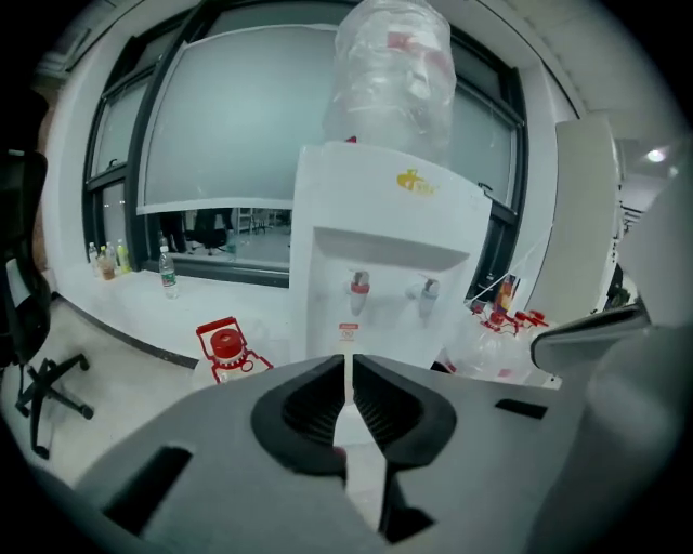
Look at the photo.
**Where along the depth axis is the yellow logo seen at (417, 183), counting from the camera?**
The estimated depth of the yellow logo seen at (417, 183) from the camera is 0.173 m.

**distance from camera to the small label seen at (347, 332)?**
Judging by eye, the small label seen at (347, 332) is 0.280 m from the camera.

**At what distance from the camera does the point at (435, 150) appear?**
The image puts the point at (435, 150) at a depth of 0.240 m.

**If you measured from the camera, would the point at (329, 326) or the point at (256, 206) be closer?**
Of the point at (329, 326) and the point at (256, 206), the shallower in depth is the point at (329, 326).

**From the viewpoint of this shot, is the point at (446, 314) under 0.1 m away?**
nope

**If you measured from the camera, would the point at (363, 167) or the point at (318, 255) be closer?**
Weighing the point at (363, 167) against the point at (318, 255) for camera distance, the nearer is the point at (363, 167).

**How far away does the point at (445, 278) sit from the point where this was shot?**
The point at (445, 278) has a depth from the camera of 0.258 m.

